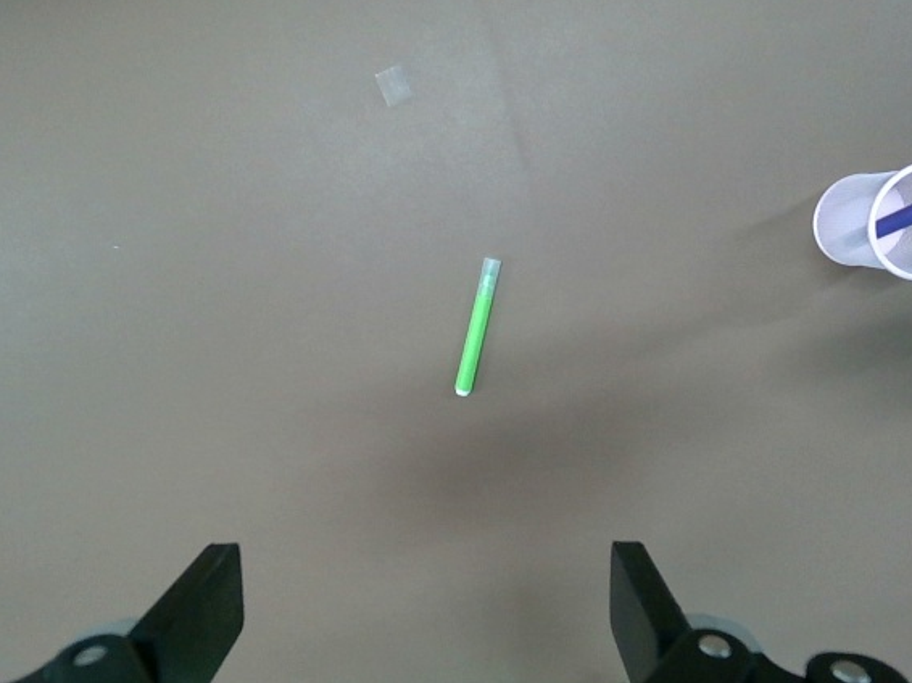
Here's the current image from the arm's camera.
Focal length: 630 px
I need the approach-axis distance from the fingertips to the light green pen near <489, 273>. 41.5 centimetres
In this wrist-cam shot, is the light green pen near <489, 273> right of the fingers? yes
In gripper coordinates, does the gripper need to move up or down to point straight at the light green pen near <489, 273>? up
